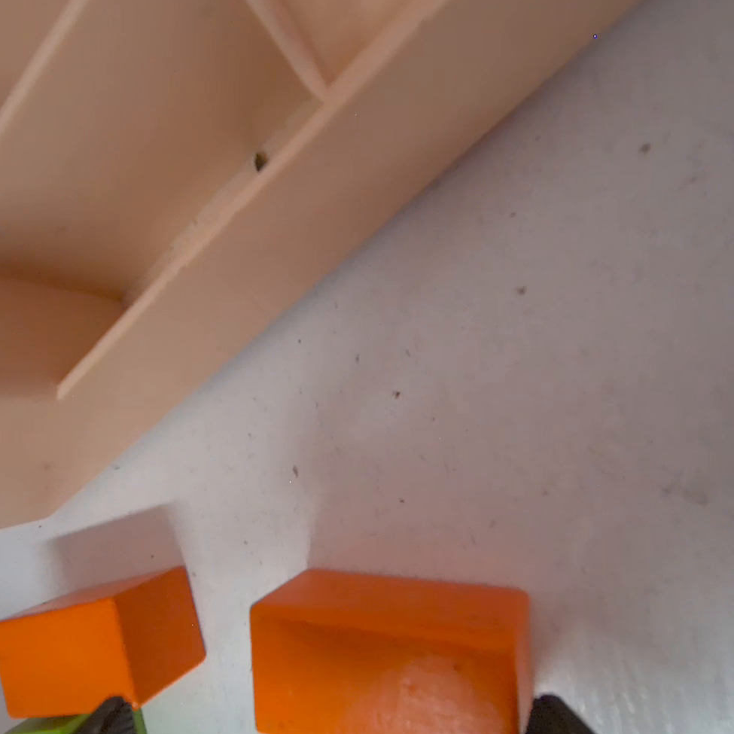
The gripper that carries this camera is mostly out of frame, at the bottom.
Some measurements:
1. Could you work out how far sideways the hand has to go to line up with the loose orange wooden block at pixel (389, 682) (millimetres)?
Right 10 mm.
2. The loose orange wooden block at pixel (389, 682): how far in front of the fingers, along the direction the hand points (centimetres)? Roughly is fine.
1 cm.
